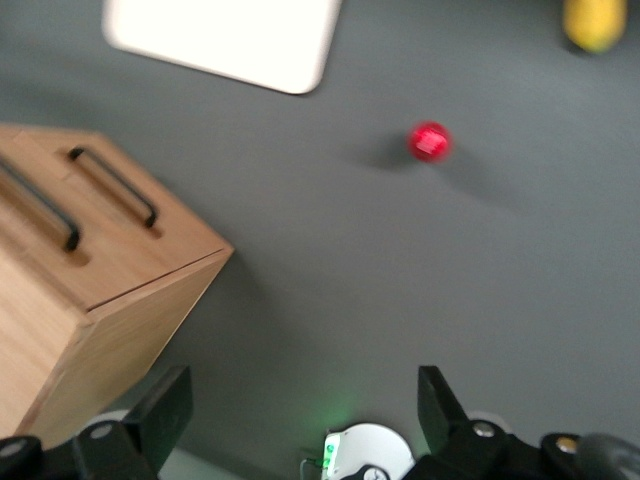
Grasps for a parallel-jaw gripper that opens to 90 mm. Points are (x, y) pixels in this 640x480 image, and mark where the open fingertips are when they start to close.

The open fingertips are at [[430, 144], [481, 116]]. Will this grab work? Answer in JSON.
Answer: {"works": false, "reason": "finger_hits_object"}

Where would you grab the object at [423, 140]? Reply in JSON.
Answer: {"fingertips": [[414, 123], [442, 163]]}

